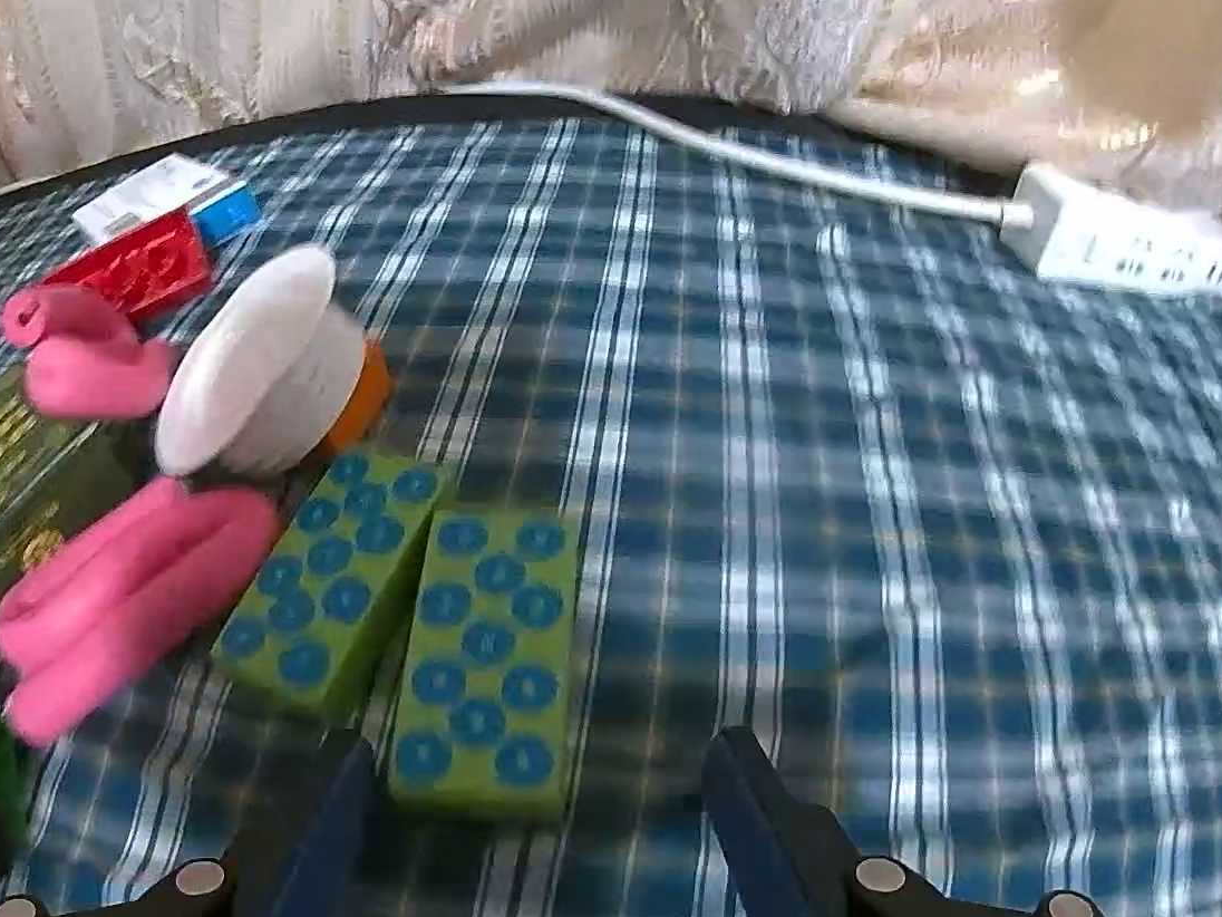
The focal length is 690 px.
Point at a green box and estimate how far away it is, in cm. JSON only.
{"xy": [487, 660], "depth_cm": 12.3}
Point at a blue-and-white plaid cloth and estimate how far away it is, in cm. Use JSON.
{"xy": [1045, 585], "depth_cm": 14.0}
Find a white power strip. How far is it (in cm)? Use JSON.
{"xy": [1095, 238], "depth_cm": 19.5}
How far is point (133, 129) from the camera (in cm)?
32.5
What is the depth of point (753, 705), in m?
0.130
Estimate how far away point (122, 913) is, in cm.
6.5
